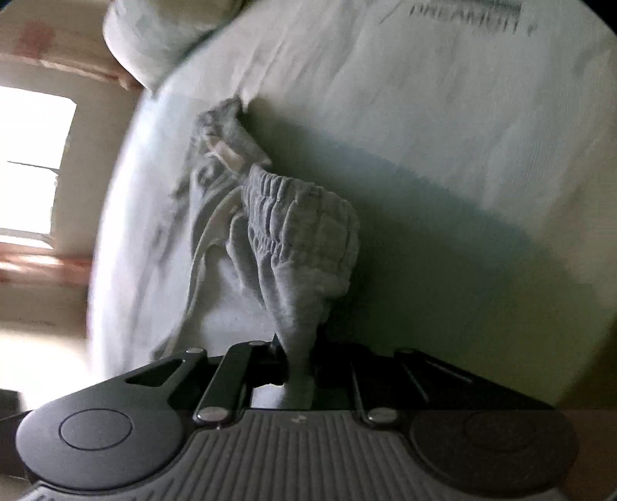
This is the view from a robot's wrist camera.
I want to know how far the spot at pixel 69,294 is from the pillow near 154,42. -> 281.0 cm
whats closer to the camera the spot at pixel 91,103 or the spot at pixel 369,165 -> The spot at pixel 369,165
